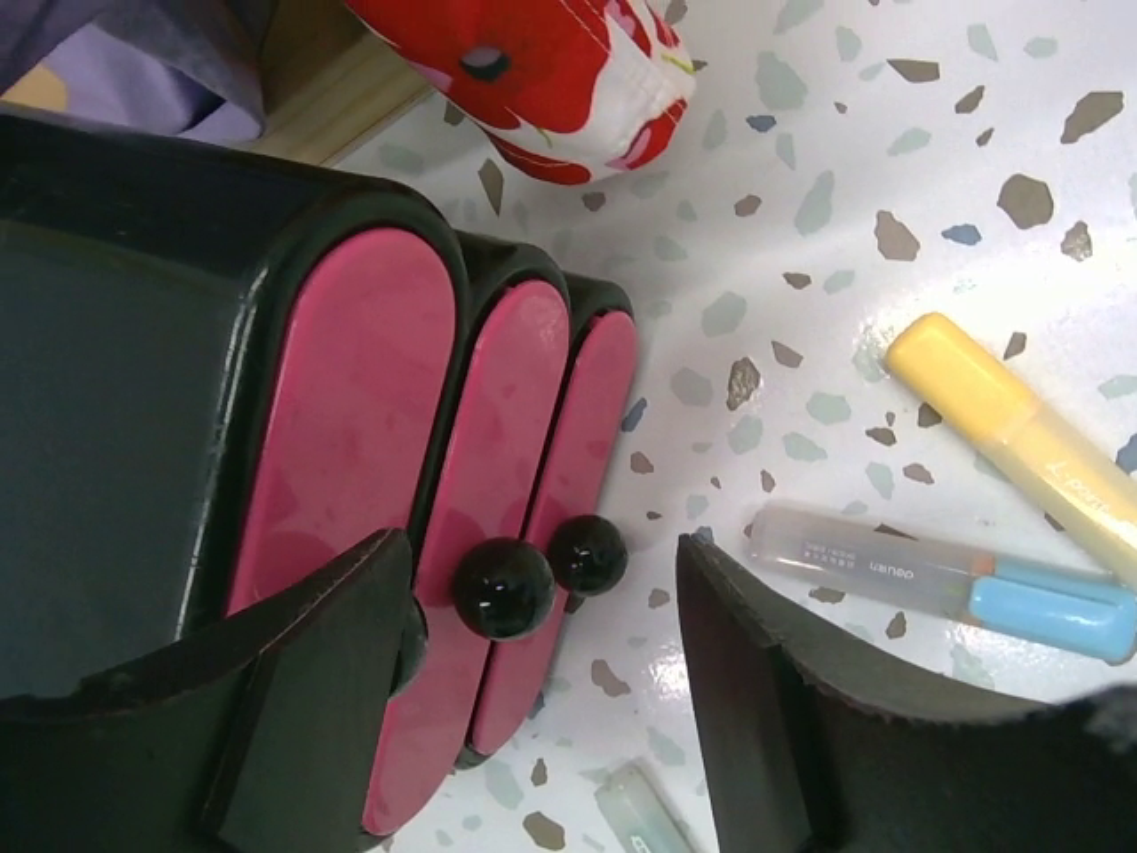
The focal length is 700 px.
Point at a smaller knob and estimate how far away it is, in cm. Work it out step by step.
Pixel: (587, 546)
Edge pixels: (575, 517), (601, 593)
Size in the image = √((601 - 575)² + (593 - 517)²) = 80 px
True size ≈ 2.9 cm
Distance from the camera = focal length × true size / size in the image = 700 × 2.9 / 80 = 25.4 cm
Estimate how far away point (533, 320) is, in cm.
20.0
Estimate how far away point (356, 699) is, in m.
0.111
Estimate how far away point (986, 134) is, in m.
0.232
